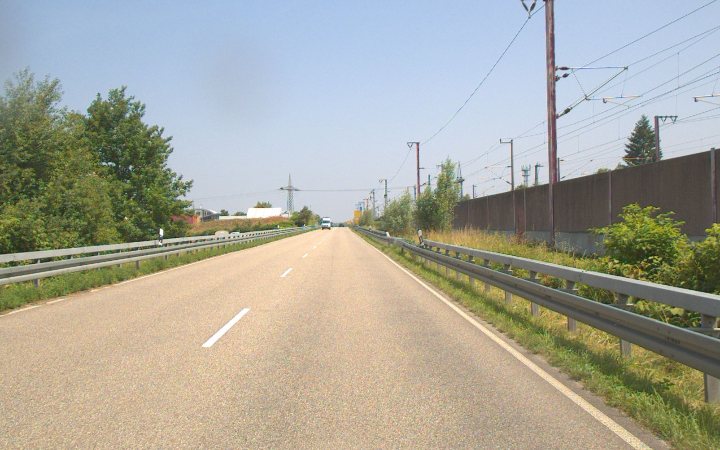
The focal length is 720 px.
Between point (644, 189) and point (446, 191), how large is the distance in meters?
27.7

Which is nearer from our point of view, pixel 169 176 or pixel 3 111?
pixel 3 111

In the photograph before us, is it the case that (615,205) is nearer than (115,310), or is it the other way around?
(115,310)

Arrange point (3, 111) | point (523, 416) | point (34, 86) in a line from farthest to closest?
point (34, 86), point (3, 111), point (523, 416)

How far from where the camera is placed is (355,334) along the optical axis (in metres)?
10.3

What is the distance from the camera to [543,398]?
645 centimetres

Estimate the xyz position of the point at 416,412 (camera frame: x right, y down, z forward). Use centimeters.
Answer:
(46, 148, 597)

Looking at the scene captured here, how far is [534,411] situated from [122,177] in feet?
112

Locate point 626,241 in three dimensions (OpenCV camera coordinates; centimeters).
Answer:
(511, 30, 1389)

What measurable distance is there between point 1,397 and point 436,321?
6.81 m

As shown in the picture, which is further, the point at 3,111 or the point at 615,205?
the point at 615,205

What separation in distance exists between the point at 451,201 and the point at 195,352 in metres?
44.1

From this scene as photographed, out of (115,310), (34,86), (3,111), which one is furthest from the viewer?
(34,86)

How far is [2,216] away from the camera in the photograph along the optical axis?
1988 centimetres

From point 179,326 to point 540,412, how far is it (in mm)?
6360

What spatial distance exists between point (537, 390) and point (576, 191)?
83.1 feet

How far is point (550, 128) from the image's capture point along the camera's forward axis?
34.2 meters

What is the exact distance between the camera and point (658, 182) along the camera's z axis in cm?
2287

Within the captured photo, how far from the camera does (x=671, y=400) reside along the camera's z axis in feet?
19.5

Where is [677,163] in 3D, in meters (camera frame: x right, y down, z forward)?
(9.46, -1.76, 21.55)

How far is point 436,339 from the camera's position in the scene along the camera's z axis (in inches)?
384

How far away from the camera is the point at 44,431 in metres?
5.38

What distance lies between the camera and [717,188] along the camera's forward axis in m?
19.3
